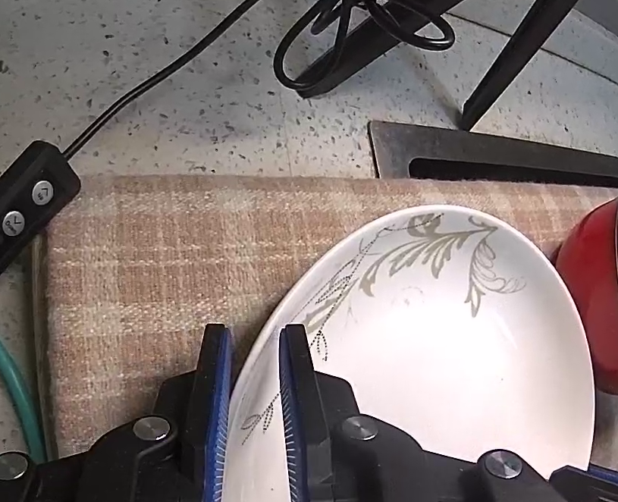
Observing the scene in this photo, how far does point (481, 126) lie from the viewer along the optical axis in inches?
10.98

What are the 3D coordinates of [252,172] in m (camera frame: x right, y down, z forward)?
(-0.024, -0.034, 0.201)

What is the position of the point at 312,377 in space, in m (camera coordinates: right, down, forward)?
(0.001, 0.027, 0.099)

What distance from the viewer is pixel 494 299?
0.629 ft

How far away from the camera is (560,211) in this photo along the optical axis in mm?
253

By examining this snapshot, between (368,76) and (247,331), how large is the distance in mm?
163

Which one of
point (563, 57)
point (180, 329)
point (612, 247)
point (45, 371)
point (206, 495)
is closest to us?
point (206, 495)

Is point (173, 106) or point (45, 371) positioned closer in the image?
point (45, 371)

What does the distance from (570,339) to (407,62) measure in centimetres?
18.1

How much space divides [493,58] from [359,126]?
0.154 meters

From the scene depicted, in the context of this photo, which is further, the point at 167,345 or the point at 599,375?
the point at 599,375

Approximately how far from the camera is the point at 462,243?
0.176 metres

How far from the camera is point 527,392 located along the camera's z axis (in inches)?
7.70

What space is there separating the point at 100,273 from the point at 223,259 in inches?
1.63

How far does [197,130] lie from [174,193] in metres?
0.049

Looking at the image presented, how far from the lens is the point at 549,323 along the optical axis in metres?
0.193

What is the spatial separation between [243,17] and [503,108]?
188 mm

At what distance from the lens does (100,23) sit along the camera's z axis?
181mm

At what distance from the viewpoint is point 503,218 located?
22.4 cm

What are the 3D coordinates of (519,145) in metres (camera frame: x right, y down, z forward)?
(0.144, -0.068, 0.289)

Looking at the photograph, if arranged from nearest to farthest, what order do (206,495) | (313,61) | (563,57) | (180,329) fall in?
(206,495)
(180,329)
(313,61)
(563,57)

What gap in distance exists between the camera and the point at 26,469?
63mm

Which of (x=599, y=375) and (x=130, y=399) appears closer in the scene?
(x=130, y=399)
